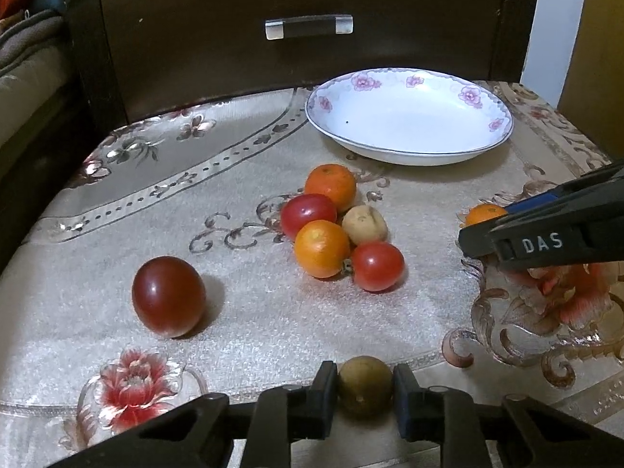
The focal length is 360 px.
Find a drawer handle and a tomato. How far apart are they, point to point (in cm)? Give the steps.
Drawer handle: pixel (304, 25), depth ≈ 28.7 cm
Tomato: pixel (376, 261), depth ≈ 18.7 cm
Gap across the image ≈ 26.0 cm
Depth gap = 28.7 - 18.7 = 10.0 cm
Straight-line distance = √(gap across the image² + depth gap²) = √(26.0² + 10.0²) = 27.9 cm
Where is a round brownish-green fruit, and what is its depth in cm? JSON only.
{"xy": [366, 382], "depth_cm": 13.9}
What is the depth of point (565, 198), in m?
0.13
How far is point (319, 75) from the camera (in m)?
0.35
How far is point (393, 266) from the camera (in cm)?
19.0
